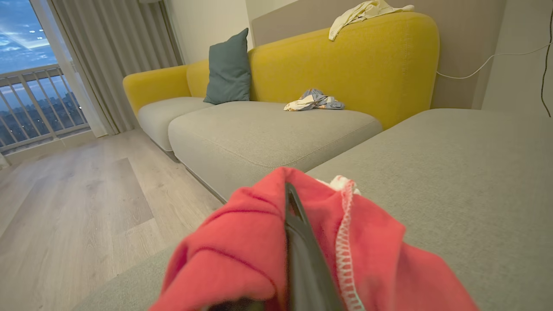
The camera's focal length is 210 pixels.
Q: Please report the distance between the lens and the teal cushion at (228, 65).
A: about 54.7in
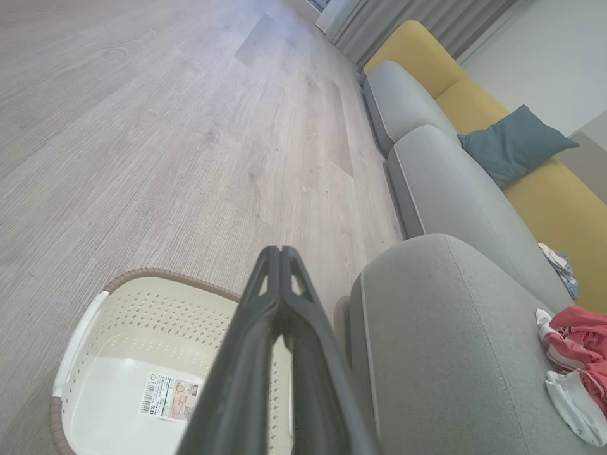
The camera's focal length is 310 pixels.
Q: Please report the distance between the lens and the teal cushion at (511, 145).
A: about 67.2in
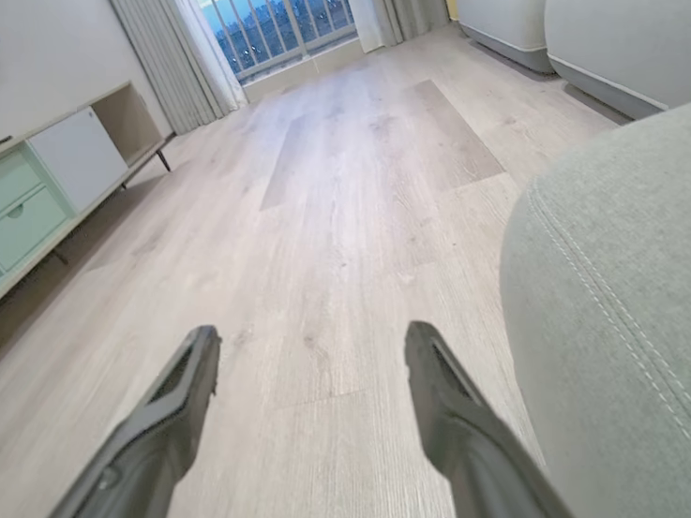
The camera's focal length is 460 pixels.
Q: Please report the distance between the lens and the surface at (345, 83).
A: about 110.0in
